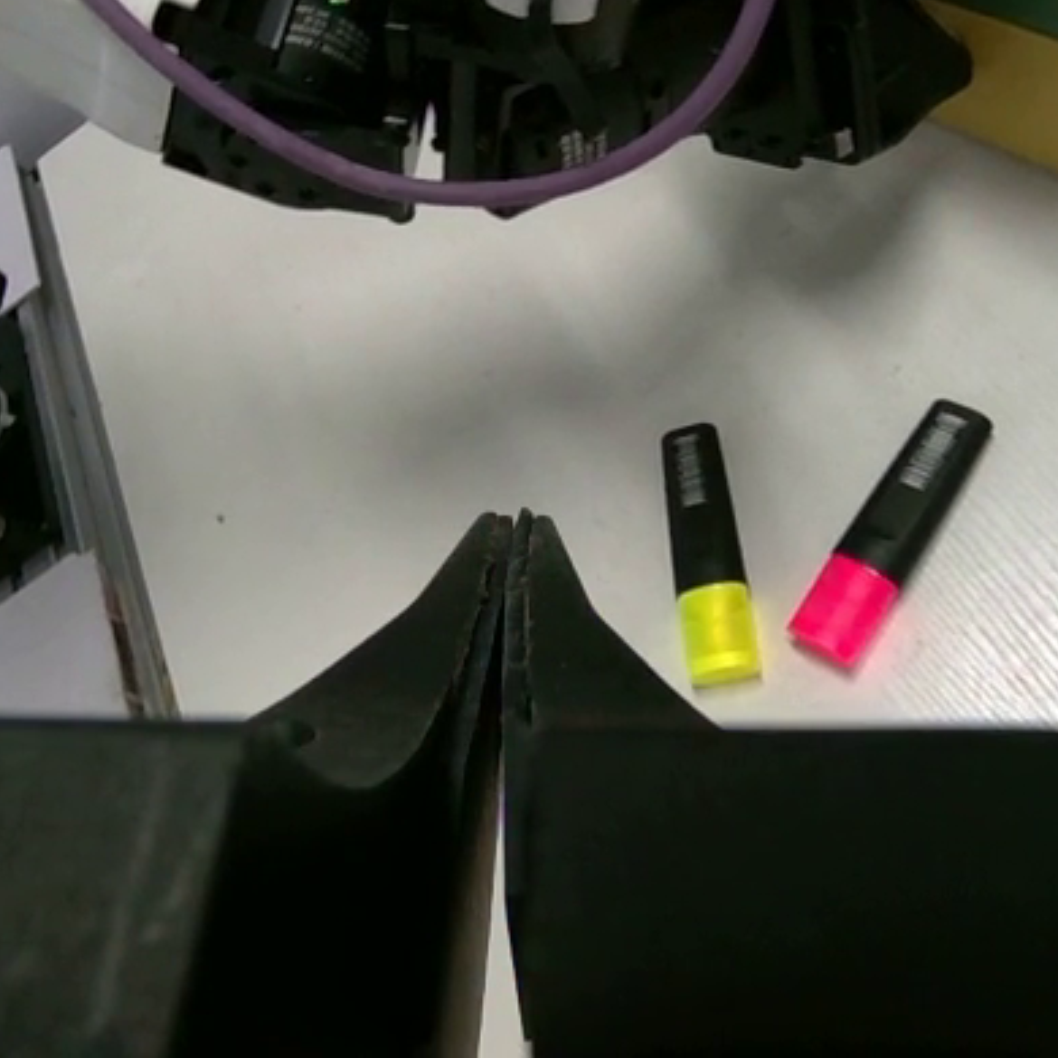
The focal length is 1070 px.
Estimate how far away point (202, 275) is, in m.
0.64
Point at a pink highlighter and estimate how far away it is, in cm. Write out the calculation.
Position in the image: (891, 535)
Opposite edges: (818, 652), (965, 408)
Apparent size = √((965 - 818)² + (652 - 408)²) = 285 px
True size ≈ 10.5 cm
Depth = focal length · true size / apparent size = 1070 · 10.5 / 285 = 39.4 cm
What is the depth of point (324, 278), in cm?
59.2
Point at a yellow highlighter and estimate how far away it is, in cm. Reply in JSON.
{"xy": [720, 638], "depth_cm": 38.1}
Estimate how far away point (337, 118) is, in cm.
32.0
